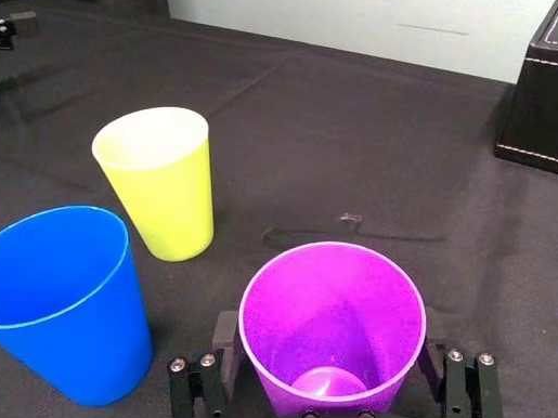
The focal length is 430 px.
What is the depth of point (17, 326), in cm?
14.4
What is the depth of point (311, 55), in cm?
52.6
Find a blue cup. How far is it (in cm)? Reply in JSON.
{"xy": [49, 287], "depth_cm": 20.6}
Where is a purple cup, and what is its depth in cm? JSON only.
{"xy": [333, 315], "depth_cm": 18.4}
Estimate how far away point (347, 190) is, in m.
0.325
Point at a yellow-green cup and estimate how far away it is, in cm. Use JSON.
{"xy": [152, 152], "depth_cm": 27.0}
